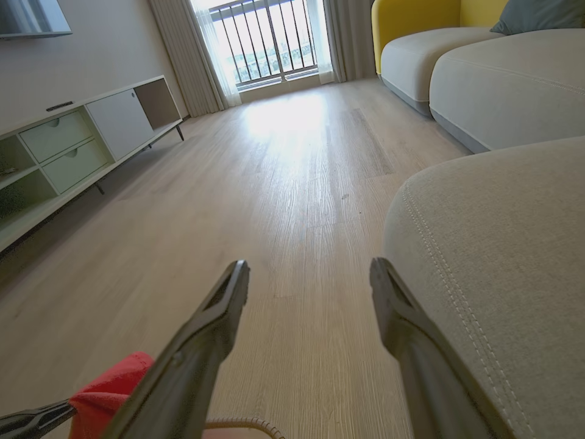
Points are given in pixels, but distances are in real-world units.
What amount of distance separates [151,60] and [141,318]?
9.133ft

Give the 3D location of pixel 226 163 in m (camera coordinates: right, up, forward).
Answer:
(-0.382, 0.326, 1.770)

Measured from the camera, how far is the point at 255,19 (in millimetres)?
3062

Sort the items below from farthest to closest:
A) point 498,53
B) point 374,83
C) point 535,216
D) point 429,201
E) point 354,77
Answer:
point 354,77, point 374,83, point 498,53, point 429,201, point 535,216

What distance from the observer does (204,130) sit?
2.689 metres

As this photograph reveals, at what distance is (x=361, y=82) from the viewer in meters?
2.881

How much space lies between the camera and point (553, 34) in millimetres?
950

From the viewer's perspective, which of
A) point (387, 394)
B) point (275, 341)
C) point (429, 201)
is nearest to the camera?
point (429, 201)

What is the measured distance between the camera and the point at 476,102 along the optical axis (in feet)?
3.120

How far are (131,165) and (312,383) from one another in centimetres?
223.7

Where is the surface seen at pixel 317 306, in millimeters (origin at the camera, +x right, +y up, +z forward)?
(58, -206, 710)

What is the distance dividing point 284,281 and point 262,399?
0.304 metres

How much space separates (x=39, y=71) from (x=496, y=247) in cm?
229.3

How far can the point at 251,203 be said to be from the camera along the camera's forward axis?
125.1 cm

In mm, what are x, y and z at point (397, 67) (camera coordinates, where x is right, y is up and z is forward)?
(651, 949, 1843)

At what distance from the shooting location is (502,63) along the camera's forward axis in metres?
0.840

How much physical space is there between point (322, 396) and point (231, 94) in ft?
11.051

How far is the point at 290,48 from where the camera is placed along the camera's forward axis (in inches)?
126.02

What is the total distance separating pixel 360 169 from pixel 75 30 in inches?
83.41

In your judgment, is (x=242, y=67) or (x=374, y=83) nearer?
(x=374, y=83)

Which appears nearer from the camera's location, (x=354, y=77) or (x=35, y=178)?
(x=35, y=178)

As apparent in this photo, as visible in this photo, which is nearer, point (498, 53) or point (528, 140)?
point (528, 140)

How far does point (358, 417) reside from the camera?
0.488m
